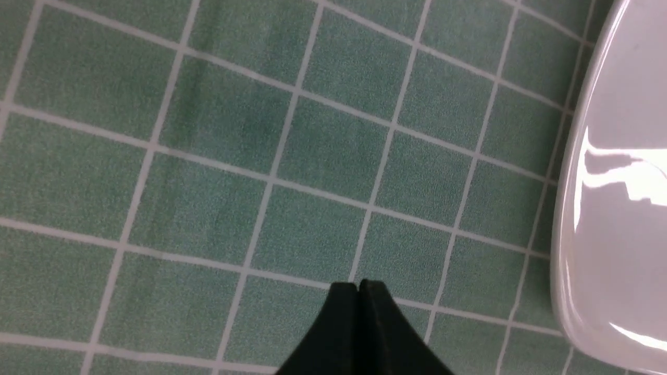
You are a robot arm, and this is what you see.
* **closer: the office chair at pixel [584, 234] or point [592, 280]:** Not visible.
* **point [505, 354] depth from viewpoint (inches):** 9.5
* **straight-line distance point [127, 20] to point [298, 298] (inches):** 4.9
